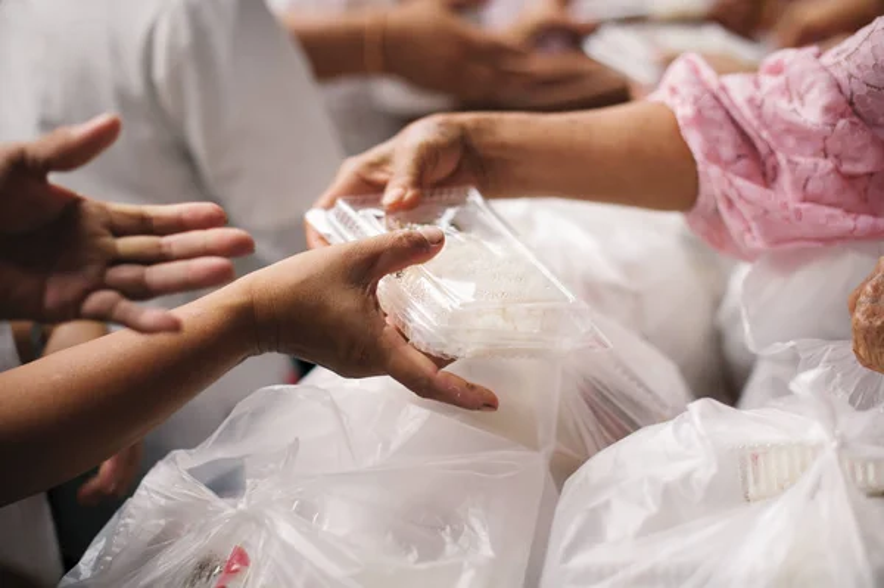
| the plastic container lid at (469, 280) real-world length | 6.9 in |
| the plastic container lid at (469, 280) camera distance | 27.1 in |
